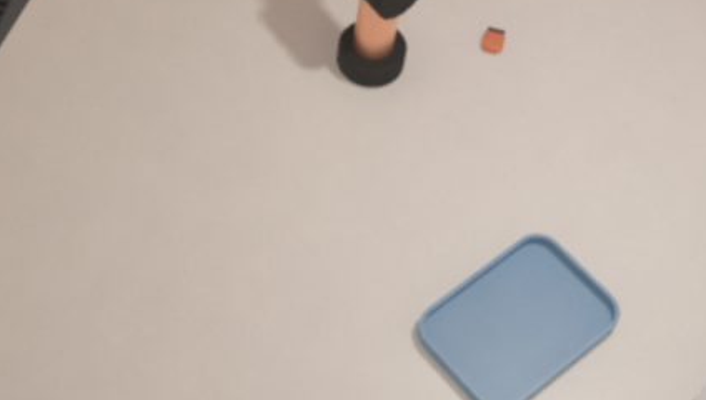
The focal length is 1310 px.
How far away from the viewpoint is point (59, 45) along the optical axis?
1.495m

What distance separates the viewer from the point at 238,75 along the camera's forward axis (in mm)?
1495

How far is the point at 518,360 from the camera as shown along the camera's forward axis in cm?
133.5

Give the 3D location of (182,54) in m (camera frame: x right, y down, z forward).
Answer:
(-0.197, -0.168, 1.504)

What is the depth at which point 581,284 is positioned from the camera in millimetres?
1388

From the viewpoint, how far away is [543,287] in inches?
54.40

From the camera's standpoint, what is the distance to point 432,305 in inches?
52.91

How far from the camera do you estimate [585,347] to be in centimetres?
133.5

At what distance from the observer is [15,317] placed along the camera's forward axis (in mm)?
1314

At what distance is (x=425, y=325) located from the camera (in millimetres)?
1346

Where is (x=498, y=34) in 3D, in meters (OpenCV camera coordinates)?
(0.171, -0.195, 1.543)

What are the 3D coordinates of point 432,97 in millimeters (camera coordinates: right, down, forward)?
(90, -117, 1502)
